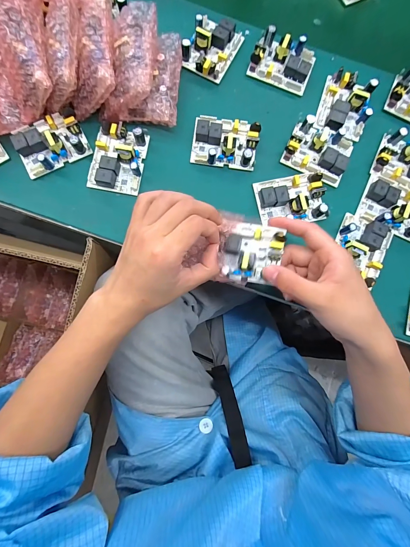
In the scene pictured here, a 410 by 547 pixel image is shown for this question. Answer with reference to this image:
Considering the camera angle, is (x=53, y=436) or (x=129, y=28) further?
(x=129, y=28)

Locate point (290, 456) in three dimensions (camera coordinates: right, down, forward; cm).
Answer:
(12.4, 26.7, 39.1)

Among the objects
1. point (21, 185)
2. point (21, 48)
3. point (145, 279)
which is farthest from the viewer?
point (21, 185)

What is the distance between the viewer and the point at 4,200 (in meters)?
0.328

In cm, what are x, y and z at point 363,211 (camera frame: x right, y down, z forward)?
(19.9, -7.8, 33.6)

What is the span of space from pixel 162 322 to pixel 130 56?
0.303 meters

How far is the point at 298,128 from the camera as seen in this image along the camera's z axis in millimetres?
349

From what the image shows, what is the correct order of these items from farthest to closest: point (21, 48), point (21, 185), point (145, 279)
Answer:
point (21, 185) → point (21, 48) → point (145, 279)

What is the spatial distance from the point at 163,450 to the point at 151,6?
0.549 m

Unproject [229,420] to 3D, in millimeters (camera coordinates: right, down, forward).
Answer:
(36, 216, 394)

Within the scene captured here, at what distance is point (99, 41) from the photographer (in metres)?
0.289

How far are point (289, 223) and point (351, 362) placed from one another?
0.161m

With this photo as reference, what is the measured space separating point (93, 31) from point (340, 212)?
350 mm

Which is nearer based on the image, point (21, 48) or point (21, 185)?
point (21, 48)

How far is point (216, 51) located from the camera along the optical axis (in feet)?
1.179

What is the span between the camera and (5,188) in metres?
0.331

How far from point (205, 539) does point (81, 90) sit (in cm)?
47.0

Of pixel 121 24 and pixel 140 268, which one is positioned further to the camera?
pixel 121 24

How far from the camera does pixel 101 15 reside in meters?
0.293

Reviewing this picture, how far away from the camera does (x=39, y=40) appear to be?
0.936 feet

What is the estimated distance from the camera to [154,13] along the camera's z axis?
0.981 feet

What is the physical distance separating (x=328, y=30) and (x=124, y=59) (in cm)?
33.5

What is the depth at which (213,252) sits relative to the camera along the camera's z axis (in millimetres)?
267
